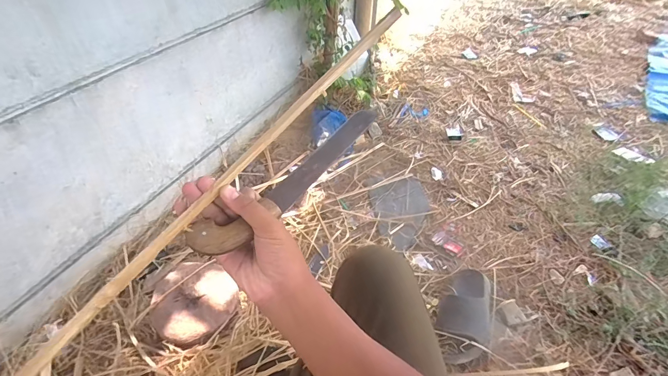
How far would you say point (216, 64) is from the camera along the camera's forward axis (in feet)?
3.92

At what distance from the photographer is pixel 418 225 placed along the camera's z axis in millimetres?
1161

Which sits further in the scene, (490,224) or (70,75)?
(490,224)

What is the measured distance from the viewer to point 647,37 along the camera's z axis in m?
2.03

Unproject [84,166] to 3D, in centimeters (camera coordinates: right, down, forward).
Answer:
(-63.9, -5.6, 89.6)

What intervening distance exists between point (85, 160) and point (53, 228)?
0.600 ft

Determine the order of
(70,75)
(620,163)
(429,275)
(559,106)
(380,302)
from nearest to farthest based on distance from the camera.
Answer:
(380,302)
(70,75)
(429,275)
(620,163)
(559,106)

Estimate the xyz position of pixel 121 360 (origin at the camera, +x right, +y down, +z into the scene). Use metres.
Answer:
(-0.504, 0.409, 0.828)

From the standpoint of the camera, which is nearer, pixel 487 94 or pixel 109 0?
pixel 109 0

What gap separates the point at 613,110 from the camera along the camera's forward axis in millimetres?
1568

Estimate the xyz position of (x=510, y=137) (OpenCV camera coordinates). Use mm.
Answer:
(761, -217, 1502)

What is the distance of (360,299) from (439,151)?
3.545 feet

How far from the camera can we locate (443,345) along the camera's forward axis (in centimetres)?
82.8

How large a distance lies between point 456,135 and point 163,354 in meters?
1.31

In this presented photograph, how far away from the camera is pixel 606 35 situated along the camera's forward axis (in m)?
2.10

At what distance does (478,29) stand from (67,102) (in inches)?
91.34

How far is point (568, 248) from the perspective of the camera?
3.401ft

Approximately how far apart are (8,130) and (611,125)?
2006 mm

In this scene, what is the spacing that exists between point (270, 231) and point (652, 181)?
1410 millimetres

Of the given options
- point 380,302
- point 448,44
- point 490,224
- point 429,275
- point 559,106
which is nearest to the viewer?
point 380,302

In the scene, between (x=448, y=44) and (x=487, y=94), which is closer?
(x=487, y=94)

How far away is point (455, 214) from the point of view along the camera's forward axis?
1198 mm

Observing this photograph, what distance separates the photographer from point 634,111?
5.035 ft
